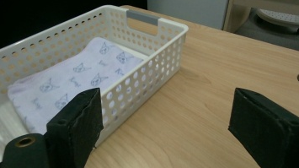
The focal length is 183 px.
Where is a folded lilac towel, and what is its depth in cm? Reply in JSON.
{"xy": [69, 76], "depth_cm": 30.0}
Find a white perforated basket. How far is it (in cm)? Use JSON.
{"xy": [156, 52], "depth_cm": 24.3}
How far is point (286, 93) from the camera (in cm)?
28.2
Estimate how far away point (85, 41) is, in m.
0.379
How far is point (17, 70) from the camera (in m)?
0.301
